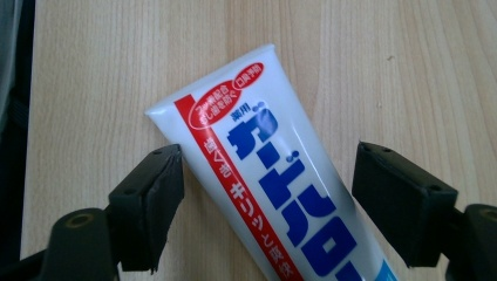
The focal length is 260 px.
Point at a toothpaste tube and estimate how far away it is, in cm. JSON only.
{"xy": [276, 176], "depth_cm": 8.7}
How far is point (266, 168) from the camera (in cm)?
8.7
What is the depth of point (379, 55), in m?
0.13
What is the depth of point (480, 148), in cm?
13.4
